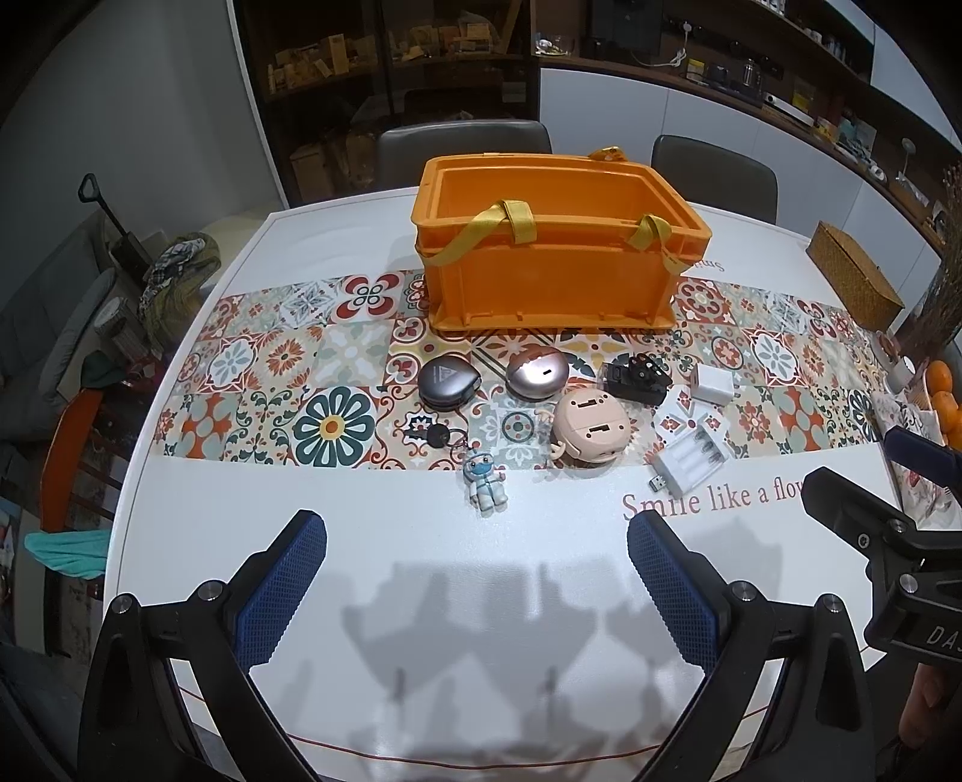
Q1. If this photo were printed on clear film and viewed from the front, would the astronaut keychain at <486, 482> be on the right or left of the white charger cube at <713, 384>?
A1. left

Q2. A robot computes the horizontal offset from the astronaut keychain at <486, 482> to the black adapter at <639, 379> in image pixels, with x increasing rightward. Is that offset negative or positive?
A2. positive

